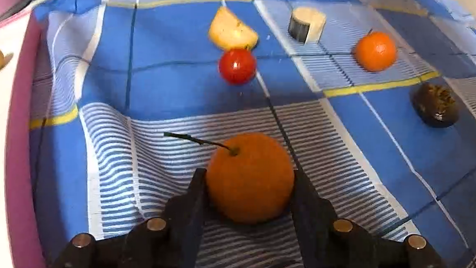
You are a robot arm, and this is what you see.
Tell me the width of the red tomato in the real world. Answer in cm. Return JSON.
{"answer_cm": 2.5}
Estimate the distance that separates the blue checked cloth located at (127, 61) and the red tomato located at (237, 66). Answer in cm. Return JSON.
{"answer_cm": 8.7}
